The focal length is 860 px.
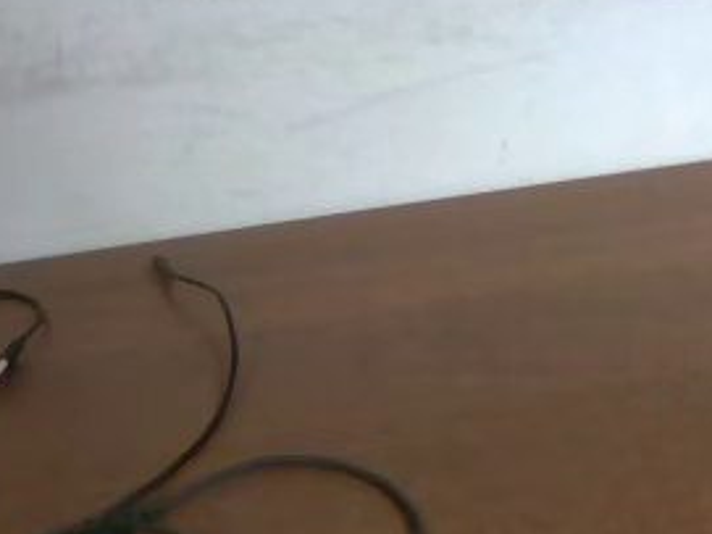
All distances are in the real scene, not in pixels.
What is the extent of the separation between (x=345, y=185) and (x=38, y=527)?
1.111ft

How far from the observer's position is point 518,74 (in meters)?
0.605

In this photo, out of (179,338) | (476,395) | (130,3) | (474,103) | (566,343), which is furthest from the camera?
(474,103)

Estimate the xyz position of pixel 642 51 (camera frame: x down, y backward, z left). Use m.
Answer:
(-0.152, -0.602, -0.202)

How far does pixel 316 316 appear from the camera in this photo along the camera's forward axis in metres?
0.506

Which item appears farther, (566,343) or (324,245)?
(324,245)

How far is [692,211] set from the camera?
1.841 feet

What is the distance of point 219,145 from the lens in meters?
0.614

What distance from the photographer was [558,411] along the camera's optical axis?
395mm

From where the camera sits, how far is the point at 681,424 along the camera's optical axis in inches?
14.69

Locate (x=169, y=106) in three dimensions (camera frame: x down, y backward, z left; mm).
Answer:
(-110, -601, 128)

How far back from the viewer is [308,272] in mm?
557

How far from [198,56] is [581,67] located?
0.872 ft

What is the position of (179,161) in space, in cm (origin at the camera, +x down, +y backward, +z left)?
(-7.4, -61.8, 12.4)

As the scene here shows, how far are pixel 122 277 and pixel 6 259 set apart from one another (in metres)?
0.112

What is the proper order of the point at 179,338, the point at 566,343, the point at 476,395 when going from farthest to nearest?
the point at 179,338 > the point at 566,343 > the point at 476,395

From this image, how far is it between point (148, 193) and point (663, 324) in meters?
0.371

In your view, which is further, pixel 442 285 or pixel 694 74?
pixel 694 74

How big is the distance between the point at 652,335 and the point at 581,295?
56mm

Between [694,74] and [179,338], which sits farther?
[694,74]

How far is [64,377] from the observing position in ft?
1.585

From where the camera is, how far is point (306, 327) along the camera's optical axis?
49.4 cm

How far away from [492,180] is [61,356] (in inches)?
12.84
